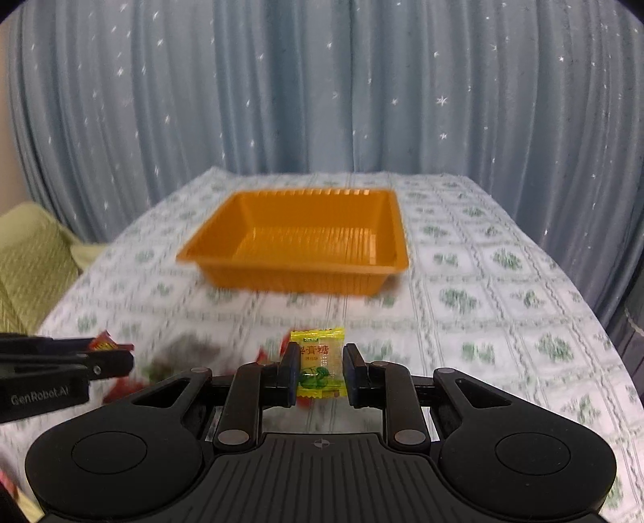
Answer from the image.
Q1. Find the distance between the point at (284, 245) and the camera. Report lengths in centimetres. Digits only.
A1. 46.9

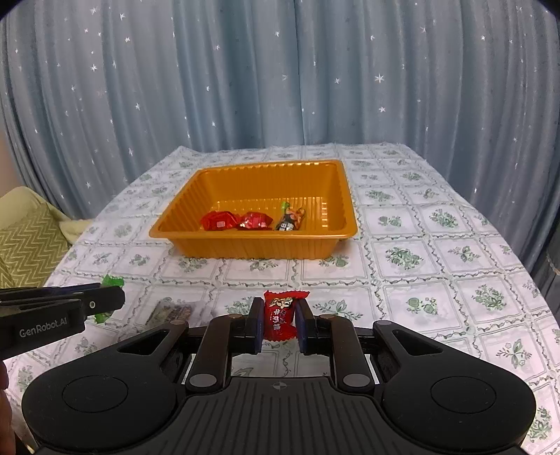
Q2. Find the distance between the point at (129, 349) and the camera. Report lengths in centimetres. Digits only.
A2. 6.8

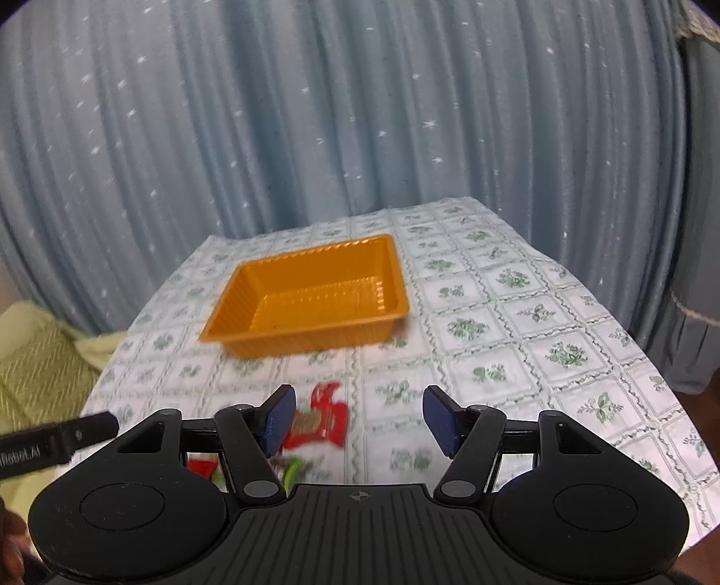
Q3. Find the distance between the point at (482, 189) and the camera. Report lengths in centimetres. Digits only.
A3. 90.7

